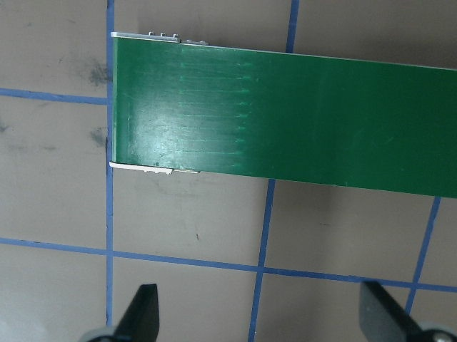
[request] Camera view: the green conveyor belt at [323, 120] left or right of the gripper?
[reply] Right
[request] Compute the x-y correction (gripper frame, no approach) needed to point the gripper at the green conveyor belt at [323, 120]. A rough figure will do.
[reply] 10 centimetres to the right, 9 centimetres up
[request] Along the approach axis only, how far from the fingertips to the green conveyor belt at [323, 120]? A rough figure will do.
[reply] 24 centimetres
